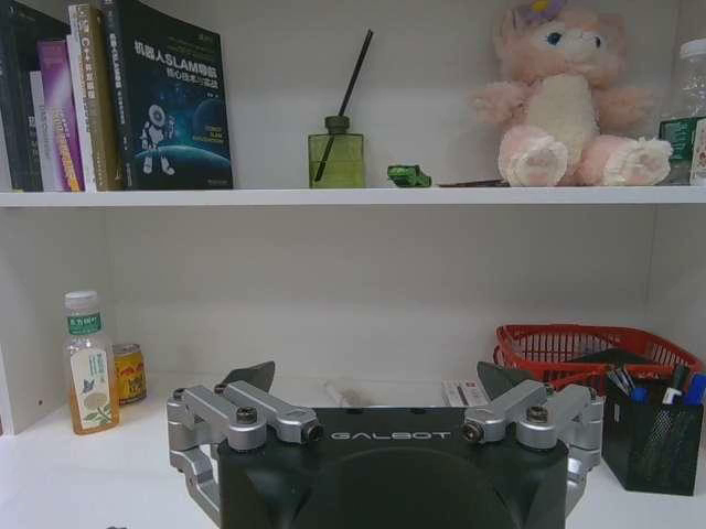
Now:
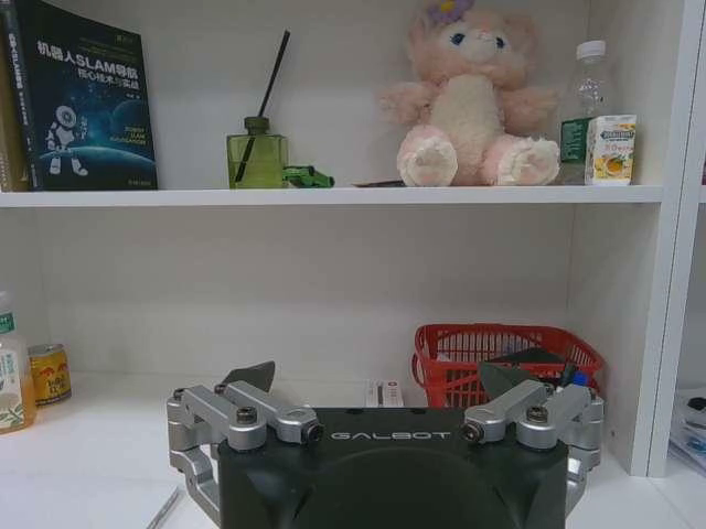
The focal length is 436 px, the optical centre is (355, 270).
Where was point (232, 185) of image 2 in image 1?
[311, 185]
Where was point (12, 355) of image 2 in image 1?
[103, 355]
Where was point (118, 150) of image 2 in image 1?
[199, 149]
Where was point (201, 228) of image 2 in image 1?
[274, 228]
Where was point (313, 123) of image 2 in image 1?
[392, 123]
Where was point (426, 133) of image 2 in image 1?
[532, 133]
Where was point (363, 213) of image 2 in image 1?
[441, 213]
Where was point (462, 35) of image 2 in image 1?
[559, 35]
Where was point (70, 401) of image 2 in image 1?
[145, 401]
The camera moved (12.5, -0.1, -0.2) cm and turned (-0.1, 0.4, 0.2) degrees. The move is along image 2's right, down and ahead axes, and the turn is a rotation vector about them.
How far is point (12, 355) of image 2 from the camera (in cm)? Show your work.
Match in image 1: (103, 355)
Lens distortion: small
Without the rotation = (103, 355) rotated by (0.1, -0.4, -0.2) degrees = (99, 355)
Shift in x = 99 - 12 = 87 px
Pixels from centre = 99 - 355 = -256 px
Depth = (focal length * move right - pixels from centre * move ahead) / shift = (436 * 12.5 - (-256) * (-0.2)) / 87 = (5450 - 51.2) / 87 = 5398.8 / 87 = 62.1 cm
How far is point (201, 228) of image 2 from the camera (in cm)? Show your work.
Match in image 1: (274, 228)
Lens distortion: small
Without the rotation = (274, 228) rotated by (0.1, -0.4, -0.2) degrees = (271, 227)
Shift in x = 271 - 201 = 70 px
Pixels from centre = 271 - 355 = -84 px
Depth = (focal length * move right - pixels from centre * move ahead) / shift = (436 * 12.5 - (-84) * (-0.2)) / 70 = (5450 - 16.8) / 70 = 5433.2 / 70 = 77.6 cm
